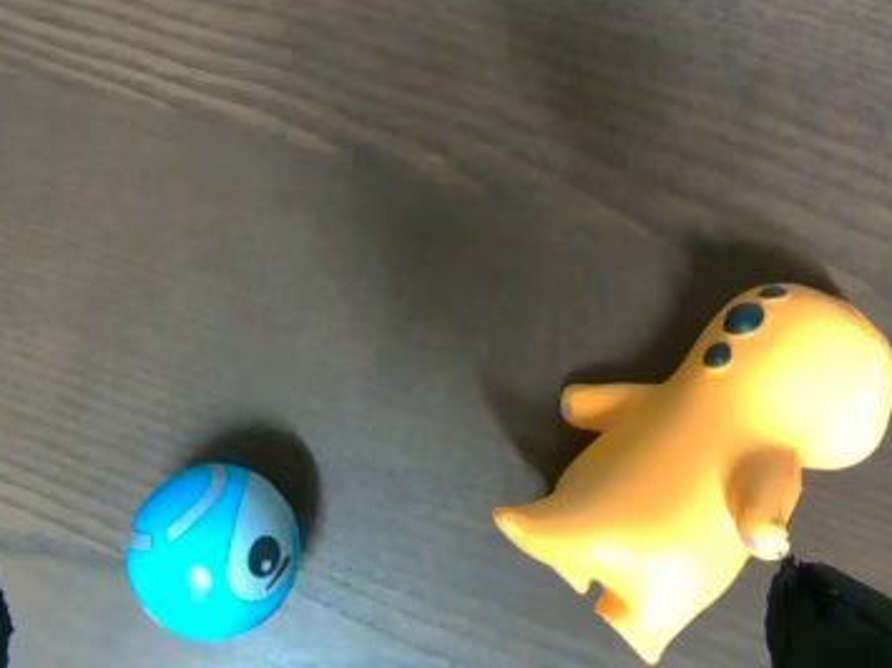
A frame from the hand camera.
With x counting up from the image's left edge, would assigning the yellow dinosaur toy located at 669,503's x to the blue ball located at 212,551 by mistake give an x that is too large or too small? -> too large
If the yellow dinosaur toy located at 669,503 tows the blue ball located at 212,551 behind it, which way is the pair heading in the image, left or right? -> right
